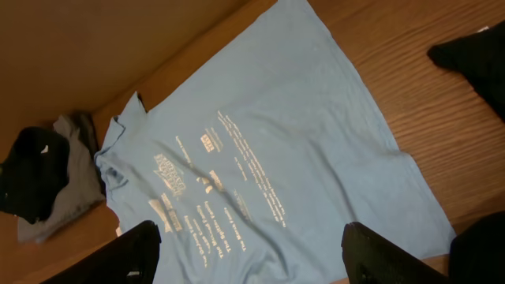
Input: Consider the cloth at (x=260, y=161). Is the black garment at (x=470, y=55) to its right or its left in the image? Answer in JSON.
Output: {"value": "right"}
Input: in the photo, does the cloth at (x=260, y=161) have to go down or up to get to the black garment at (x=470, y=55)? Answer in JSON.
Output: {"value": "up"}
